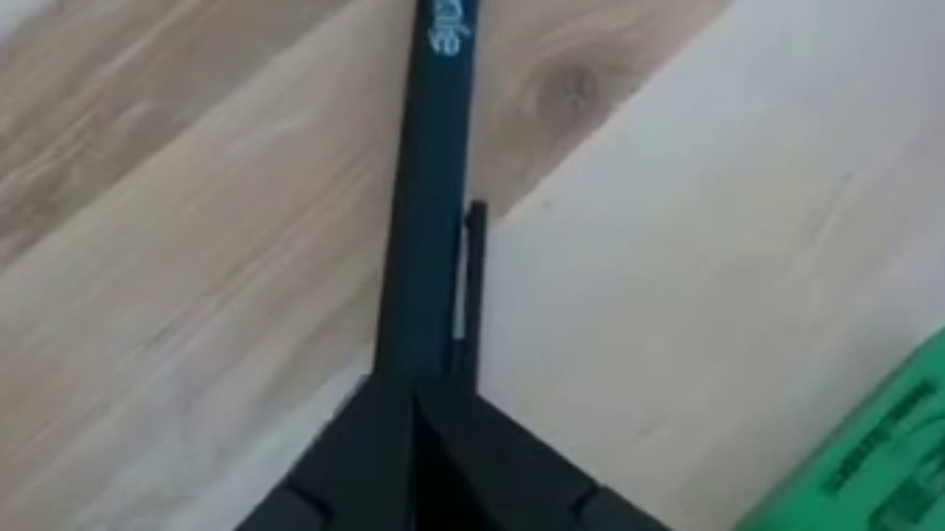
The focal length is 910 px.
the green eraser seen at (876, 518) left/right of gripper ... right
